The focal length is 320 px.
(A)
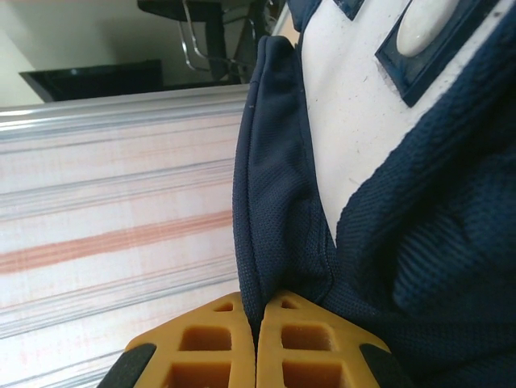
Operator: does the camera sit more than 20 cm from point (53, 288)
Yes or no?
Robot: yes
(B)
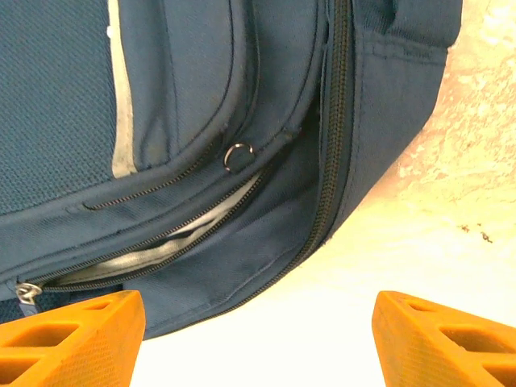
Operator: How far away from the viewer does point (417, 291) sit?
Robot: 15.2 cm
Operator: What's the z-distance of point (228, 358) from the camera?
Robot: 17.7 cm
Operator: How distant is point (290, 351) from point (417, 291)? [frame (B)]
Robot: 7.2 cm
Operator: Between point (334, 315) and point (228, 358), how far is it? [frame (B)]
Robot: 6.6 cm
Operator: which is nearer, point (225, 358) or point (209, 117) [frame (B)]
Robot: point (209, 117)
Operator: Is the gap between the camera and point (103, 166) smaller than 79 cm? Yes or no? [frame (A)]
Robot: yes
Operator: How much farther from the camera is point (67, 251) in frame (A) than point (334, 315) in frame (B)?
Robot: 37.1 cm
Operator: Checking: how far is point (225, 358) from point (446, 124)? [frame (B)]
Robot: 17.1 cm
